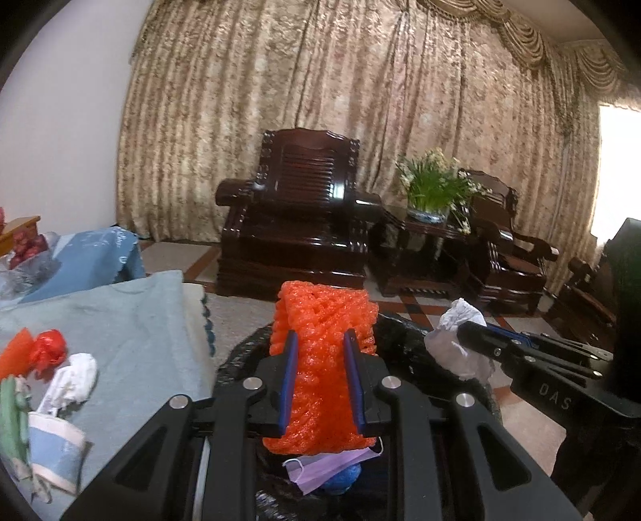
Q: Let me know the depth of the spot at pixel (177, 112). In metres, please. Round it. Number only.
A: 1.49
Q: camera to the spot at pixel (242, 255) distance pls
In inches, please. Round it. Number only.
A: 48
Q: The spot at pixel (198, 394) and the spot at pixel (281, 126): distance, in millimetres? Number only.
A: 1864
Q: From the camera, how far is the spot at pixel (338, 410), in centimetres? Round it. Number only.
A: 11
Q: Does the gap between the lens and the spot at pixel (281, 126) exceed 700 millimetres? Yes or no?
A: Yes
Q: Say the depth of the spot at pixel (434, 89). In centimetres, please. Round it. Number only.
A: 144
